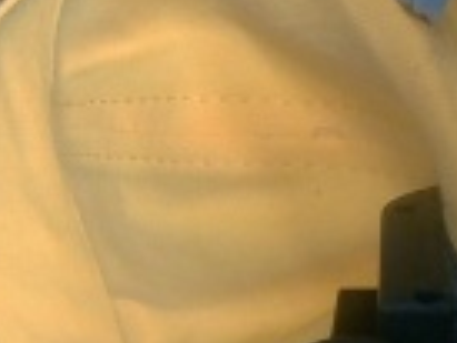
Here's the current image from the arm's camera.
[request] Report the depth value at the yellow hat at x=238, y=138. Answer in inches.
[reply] approx. 5.3 inches
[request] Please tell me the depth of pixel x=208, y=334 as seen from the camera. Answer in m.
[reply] approx. 0.148 metres
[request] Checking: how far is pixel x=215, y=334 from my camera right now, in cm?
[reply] approx. 14.7 centimetres
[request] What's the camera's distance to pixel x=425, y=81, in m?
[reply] approx. 0.093 metres
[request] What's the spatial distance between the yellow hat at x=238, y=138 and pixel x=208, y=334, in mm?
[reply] approx. 41 millimetres
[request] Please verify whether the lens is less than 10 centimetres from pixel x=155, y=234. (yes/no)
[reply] no
